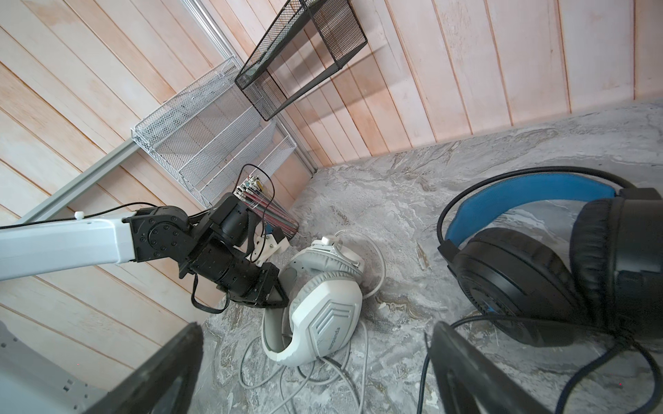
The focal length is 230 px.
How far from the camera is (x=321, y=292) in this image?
0.31 m

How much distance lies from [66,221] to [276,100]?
56.2cm

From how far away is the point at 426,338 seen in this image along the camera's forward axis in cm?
28.0

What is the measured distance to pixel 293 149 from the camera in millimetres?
766

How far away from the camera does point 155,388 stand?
6.3cm

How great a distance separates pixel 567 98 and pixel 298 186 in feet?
2.38

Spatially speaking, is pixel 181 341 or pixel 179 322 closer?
pixel 181 341

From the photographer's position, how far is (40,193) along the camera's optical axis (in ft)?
1.75

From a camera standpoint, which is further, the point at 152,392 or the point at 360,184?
the point at 360,184

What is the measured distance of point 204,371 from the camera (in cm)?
49.4

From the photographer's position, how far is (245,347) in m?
0.47

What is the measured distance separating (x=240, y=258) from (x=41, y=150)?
0.57 m

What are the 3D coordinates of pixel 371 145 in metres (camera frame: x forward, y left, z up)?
(0.704, -0.171, 0.163)

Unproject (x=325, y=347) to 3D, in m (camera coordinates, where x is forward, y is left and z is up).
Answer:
(0.309, -0.013, -0.181)

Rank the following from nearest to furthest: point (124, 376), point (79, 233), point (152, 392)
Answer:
point (152, 392) → point (79, 233) → point (124, 376)

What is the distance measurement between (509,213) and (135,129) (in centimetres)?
71.1

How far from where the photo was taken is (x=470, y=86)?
45.5 cm

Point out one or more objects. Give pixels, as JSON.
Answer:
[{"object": "grey-white cable", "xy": [366, 341]}]
